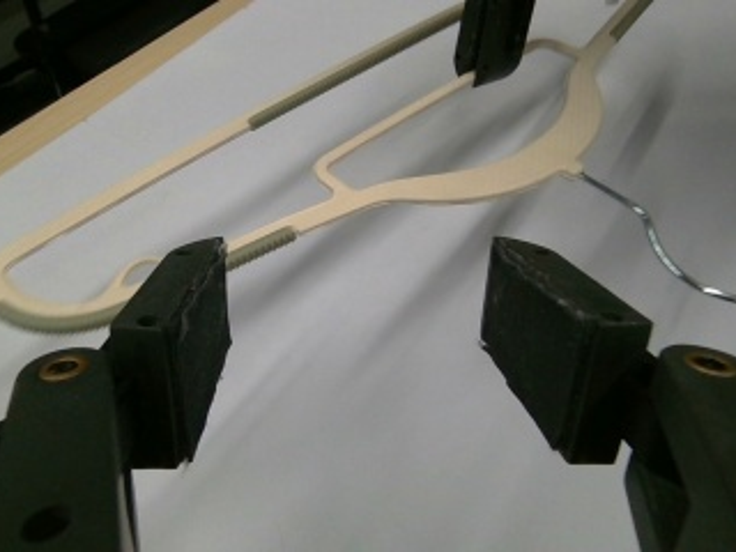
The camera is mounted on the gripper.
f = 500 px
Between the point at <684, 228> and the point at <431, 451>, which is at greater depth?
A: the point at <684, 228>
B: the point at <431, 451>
A
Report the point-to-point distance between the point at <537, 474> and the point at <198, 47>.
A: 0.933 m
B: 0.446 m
B
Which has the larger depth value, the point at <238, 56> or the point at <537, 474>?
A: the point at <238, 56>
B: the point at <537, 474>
A
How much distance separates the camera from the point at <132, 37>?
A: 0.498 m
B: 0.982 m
B
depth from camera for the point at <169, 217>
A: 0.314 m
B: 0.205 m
A
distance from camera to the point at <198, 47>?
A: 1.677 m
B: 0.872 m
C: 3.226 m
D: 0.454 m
D
